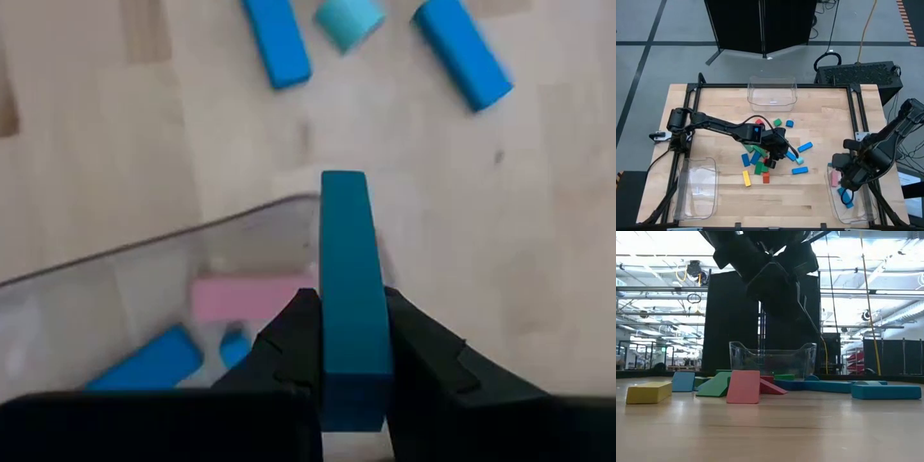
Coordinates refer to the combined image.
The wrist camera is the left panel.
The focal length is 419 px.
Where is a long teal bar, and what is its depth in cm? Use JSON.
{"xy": [349, 283], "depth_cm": 9.4}
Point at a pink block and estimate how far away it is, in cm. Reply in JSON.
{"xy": [251, 297], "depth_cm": 25.0}
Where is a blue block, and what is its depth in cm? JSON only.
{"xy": [147, 359], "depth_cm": 24.7}
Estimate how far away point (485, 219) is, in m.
0.28
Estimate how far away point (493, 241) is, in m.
0.28
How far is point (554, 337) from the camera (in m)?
0.29
